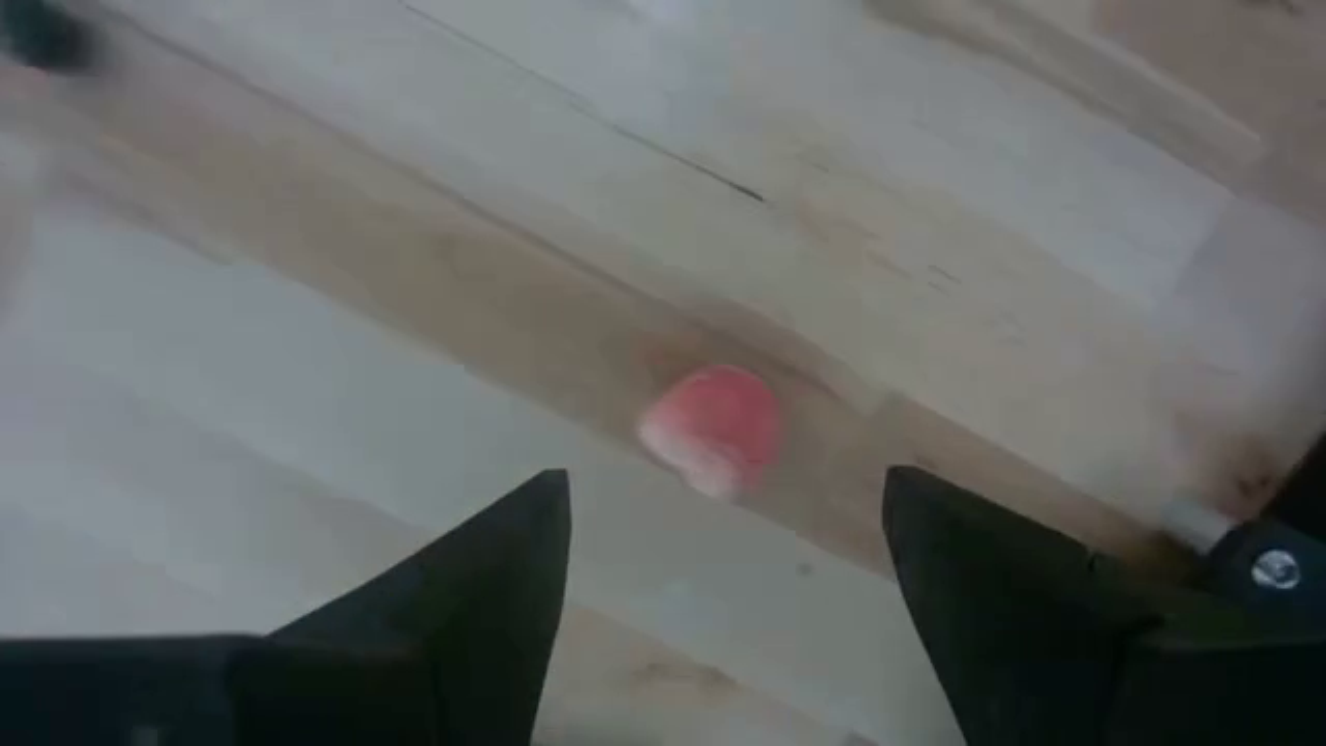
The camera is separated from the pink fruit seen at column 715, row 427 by 15.2 cm.
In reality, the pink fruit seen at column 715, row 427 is 2.9 cm wide.
